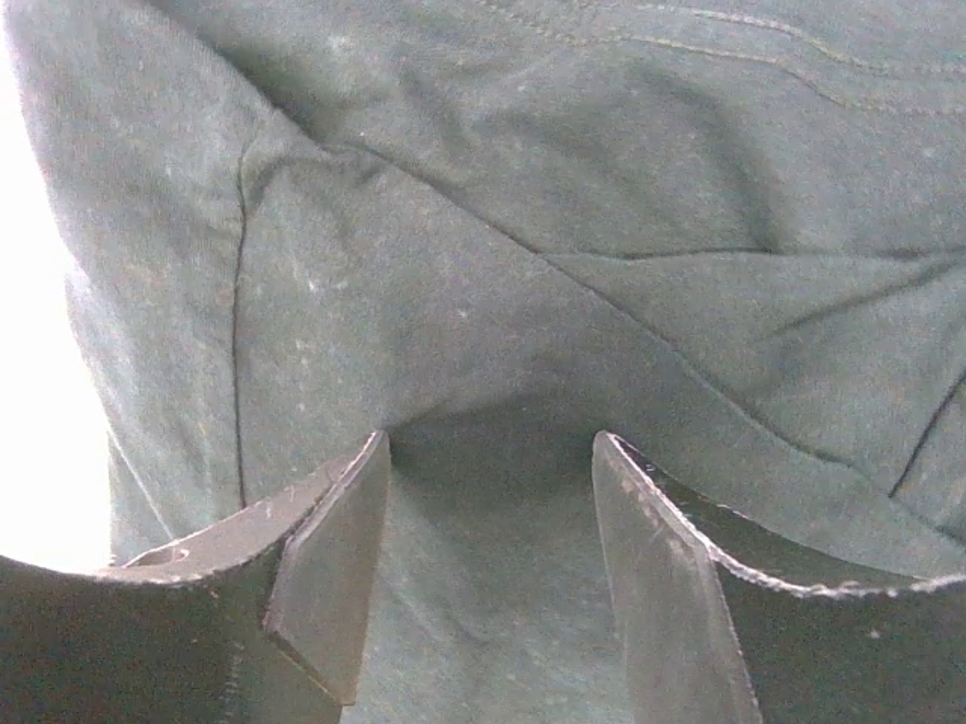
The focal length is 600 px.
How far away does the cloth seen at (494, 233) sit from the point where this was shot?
about 14 centimeters

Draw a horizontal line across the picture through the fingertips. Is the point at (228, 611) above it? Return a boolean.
false

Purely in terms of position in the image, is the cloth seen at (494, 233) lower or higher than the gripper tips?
higher

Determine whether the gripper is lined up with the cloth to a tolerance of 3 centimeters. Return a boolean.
false

